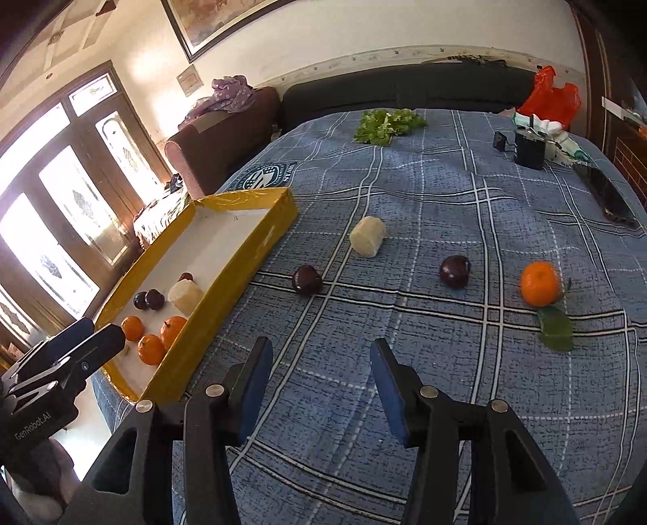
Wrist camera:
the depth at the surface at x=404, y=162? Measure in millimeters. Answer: 326 mm.
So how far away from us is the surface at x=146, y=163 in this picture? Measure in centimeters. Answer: 241.2 cm.
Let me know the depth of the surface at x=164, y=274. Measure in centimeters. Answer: 34.1 cm.
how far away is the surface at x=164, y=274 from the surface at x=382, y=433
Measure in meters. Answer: 0.371 m.
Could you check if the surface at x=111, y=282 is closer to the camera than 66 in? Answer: No.
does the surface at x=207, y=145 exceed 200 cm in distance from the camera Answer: No.
